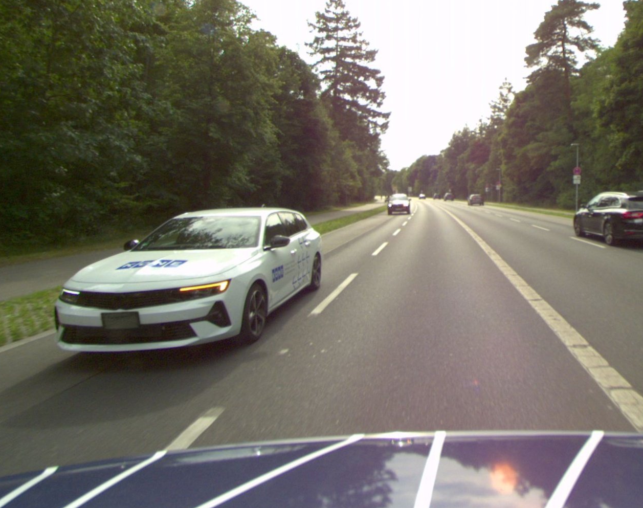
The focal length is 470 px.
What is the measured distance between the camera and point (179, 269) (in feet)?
18.5

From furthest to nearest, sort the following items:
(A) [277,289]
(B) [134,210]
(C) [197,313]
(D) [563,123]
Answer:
(D) [563,123] > (B) [134,210] > (A) [277,289] > (C) [197,313]

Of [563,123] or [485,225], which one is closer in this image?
[485,225]

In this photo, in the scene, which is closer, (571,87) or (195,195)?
(195,195)

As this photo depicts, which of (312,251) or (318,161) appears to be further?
(318,161)

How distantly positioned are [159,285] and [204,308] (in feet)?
1.59

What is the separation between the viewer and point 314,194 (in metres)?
45.4

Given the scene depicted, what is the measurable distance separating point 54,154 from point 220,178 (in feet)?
35.7

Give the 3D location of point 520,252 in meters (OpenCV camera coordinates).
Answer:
(5.23, 0.04, 11.48)

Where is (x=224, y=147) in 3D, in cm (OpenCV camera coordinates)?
(-411, -490, 2257)

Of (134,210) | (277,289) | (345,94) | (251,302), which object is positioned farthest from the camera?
(345,94)

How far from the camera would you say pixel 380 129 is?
60.0m

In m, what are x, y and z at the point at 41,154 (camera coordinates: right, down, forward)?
(-7.61, -2.94, 15.45)

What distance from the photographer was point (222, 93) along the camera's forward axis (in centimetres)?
2428

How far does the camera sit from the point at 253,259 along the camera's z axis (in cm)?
590

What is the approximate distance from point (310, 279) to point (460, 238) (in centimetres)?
947

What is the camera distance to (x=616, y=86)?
21.2m

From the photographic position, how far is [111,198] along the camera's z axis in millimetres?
22339

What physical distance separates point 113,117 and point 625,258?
1694cm

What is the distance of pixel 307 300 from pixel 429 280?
7.80 ft

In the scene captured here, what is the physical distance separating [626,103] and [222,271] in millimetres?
24237

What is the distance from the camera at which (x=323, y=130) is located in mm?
36423

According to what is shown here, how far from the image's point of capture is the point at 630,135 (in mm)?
24479
